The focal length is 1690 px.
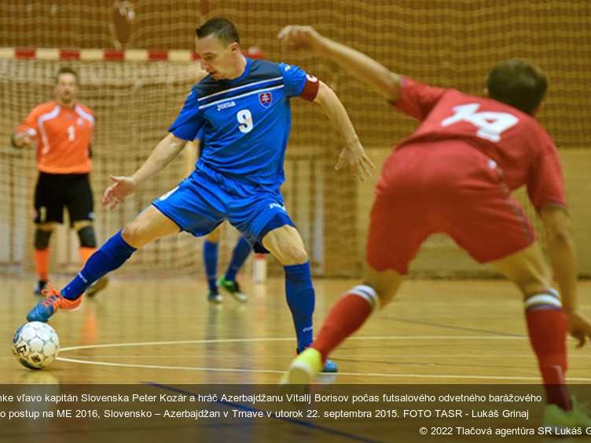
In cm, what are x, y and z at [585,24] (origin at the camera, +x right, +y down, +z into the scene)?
(467, -317, 2727)

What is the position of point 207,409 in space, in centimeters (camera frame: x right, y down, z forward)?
(-30, 64, 573)

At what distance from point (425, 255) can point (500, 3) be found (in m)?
4.53

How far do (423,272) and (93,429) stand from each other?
76.4 ft

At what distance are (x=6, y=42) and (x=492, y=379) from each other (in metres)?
20.0

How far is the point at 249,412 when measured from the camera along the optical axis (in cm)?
565

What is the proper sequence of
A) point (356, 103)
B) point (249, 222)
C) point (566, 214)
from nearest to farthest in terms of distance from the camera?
point (566, 214) < point (249, 222) < point (356, 103)

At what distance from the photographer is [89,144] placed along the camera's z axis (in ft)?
53.2

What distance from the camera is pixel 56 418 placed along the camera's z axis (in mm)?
5445

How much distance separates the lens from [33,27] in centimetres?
2639

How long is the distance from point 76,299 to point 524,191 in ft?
65.3

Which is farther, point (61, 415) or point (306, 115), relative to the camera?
point (306, 115)

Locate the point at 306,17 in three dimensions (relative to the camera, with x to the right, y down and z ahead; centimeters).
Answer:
(18, -325, 2692)

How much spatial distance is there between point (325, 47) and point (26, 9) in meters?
21.4

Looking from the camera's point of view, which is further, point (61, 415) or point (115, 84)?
point (115, 84)

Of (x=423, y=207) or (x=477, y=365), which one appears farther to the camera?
(x=477, y=365)

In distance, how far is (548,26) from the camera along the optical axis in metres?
27.2

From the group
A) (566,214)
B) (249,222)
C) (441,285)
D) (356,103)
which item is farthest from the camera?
(356,103)

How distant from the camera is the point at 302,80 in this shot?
8528 millimetres

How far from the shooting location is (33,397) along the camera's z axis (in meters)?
6.19

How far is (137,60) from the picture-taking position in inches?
857

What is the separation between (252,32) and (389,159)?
21.7m

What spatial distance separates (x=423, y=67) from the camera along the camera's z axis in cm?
2768
